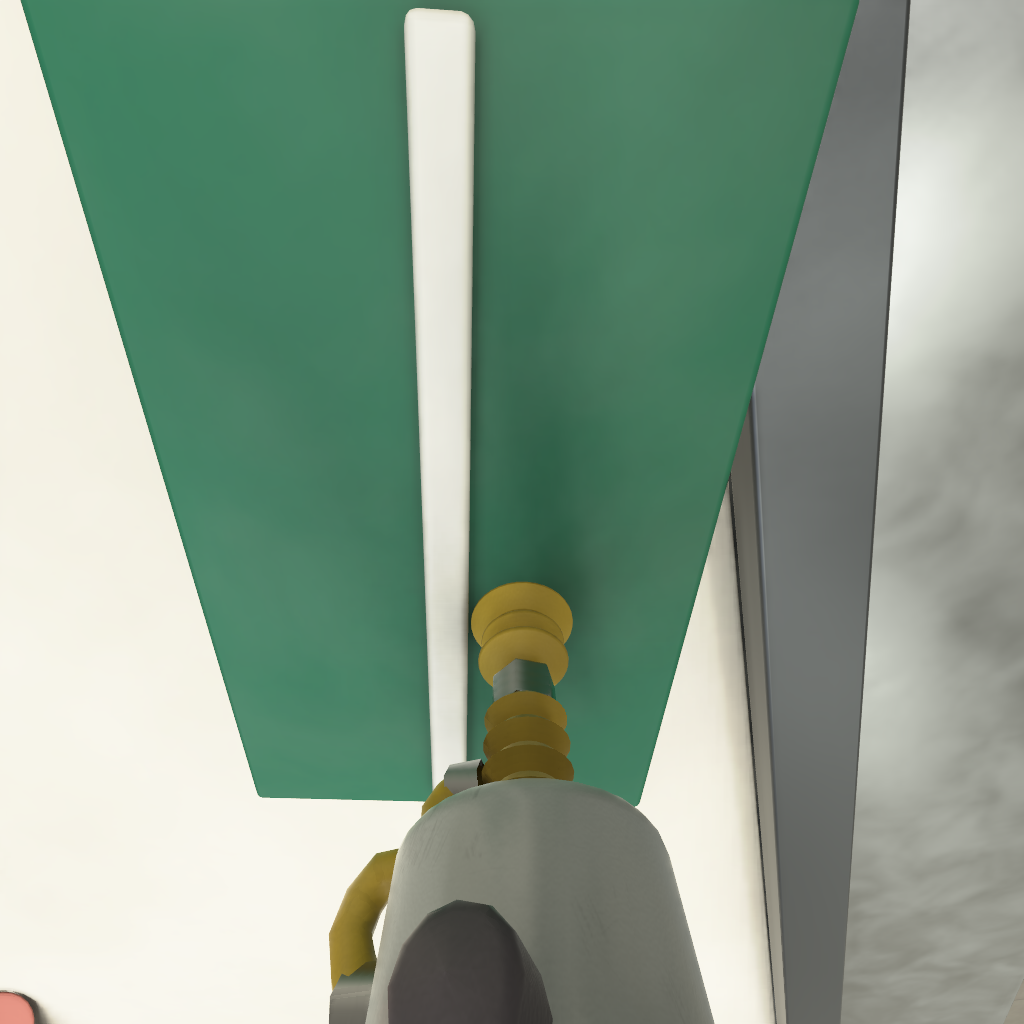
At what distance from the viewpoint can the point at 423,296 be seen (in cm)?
8.3

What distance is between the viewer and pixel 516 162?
7.8 cm

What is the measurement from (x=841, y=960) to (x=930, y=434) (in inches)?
13.62

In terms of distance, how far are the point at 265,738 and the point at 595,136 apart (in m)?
0.161

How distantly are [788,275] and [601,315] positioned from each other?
7.9cm

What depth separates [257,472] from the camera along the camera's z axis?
0.102m

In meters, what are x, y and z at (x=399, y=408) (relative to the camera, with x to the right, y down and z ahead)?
(-0.022, -0.020, 0.096)

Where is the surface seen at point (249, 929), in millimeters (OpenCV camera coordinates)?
(-181, 288, 340)

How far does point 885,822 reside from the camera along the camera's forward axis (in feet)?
1.161

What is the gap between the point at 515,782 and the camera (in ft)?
0.211

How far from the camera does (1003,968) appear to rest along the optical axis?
18.33 inches

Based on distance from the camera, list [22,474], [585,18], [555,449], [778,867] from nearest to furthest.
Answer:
[585,18] < [555,449] < [22,474] < [778,867]

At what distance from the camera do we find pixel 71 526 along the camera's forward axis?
0.629ft

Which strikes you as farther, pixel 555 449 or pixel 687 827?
pixel 687 827

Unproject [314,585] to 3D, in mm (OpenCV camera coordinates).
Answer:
(-46, 17, 115)

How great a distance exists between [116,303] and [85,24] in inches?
1.49

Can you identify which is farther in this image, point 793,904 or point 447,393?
point 793,904

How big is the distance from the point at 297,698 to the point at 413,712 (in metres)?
0.031

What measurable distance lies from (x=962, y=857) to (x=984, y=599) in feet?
0.865

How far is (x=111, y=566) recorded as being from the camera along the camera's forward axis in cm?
20.0

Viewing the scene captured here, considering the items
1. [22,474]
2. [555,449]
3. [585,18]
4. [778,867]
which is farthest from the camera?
[778,867]

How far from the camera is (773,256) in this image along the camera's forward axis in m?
0.085

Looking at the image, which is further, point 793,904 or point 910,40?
point 793,904
